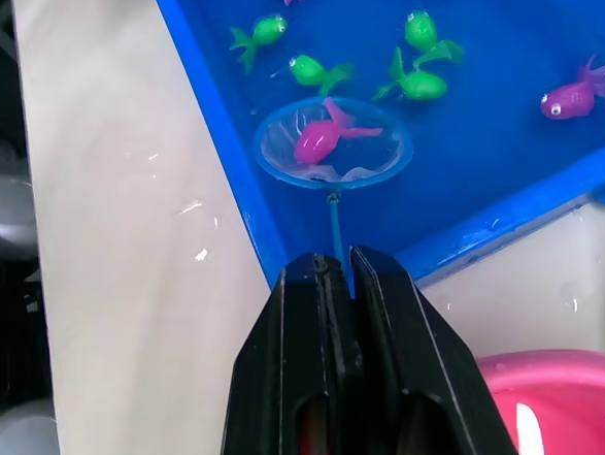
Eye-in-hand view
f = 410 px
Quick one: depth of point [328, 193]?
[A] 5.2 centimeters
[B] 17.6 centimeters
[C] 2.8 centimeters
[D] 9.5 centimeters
B
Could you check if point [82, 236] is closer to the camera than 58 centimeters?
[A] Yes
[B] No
A
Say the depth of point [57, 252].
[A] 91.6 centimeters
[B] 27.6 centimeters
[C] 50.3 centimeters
B
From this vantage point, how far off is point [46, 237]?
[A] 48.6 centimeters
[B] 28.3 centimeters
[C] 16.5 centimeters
B
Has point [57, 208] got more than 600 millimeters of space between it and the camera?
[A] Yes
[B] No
B
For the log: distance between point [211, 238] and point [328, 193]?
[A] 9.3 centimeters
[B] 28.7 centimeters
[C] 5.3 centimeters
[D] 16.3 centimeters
A
